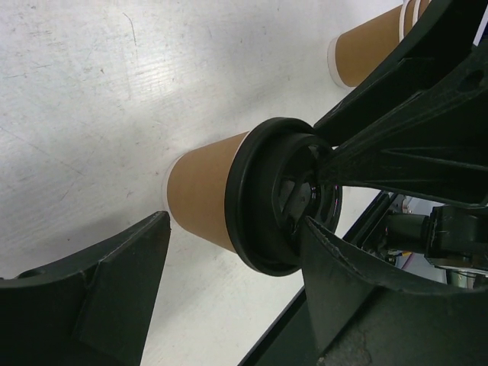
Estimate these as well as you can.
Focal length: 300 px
- The black lid located at (263, 202), relative to the gripper: left side or right side?
- Measured against the claw, the black lid located at (263, 202) lies right.
